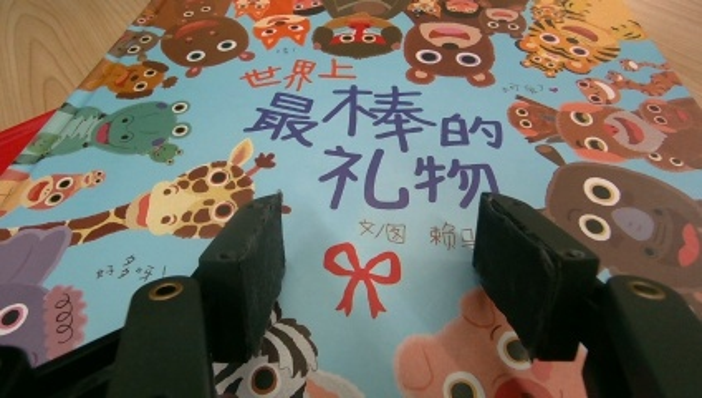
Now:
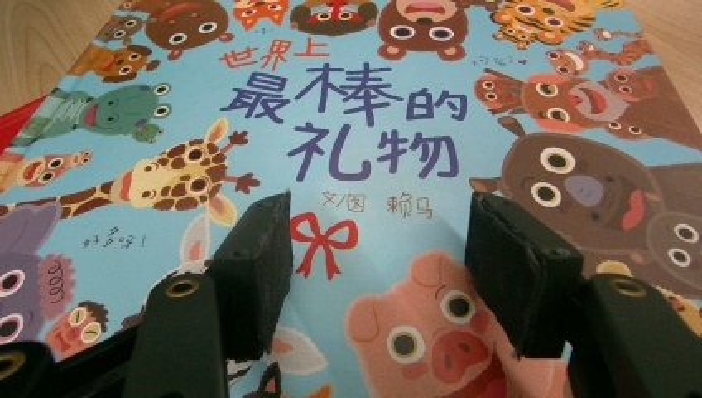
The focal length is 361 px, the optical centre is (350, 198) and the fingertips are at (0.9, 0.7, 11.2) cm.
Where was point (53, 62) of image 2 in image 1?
[59, 76]
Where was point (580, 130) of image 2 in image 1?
[620, 160]
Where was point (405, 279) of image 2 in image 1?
[456, 318]
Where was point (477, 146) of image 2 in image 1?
[517, 175]
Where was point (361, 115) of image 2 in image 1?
[394, 140]
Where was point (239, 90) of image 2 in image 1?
[262, 110]
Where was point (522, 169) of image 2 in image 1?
[566, 200]
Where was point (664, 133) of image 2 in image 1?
out of view
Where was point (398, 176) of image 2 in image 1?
[438, 205]
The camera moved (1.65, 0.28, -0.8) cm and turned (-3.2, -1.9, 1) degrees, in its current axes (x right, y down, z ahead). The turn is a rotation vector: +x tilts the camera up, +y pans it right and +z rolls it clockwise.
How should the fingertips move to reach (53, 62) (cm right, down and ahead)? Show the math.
Match in image 1: (59, 76)
Lens distortion: small
With the camera's turn undone = (59, 76) rotated by (3.2, 1.9, -1) degrees = (70, 62)
Disparity in x = 70 - 53 = 17 px
Pixels from centre = 70 - 350 = -280 px
Depth = (focal length × move right - pixels from centre × move ahead) / disparity = (361 × 1.65 - (-280) × (-0.8)) / 17 = (595.65 - 224) / 17 = 371.65 / 17 = 21.9 cm
Right of the camera ≈ -18.2 cm
Down from the camera ≈ -8.4 cm
From the fingertips = (right, down, depth) - fingertips = (-18.2, -8.4, 21.9) - (0.9, 0.7, 11.2) = (-19.1, -9.1, 10.7) cm
Is that point where the fingertips would close? no
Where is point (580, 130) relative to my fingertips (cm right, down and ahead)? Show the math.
Match in image 1: (620, 160)
Lens distortion: small
With the camera's turn undone = (620, 160) rotated by (3.2, 1.9, -1) degrees = (641, 133)
Disparity in x = 641 - 580 = 61 px
Pixels from centre = 641 - 350 = 291 px
Depth = (focal length × move right - pixels from centre × move ahead) / disparity = (361 × 1.65 - 291 × (-0.8)) / 61 = (595.65 - (-232.8)) / 61 = 828.45 / 61 = 13.6 cm
Right of the camera = (x - centre x) × depth / focal length = (580 - 350) × 13.6 / 361 = 8.7 cm
Down from the camera = (y - centre y) × depth / focal length = (130 - 198) × 13.6 / 361 = -2.6 cm
From the fingertips = (right, down, depth) - fingertips = (8.7, -2.6, 13.6) - (0.9, 0.7, 11.2) = (7.8, -3.3, 2.4) cm
Is that point where the fingertips would close? no
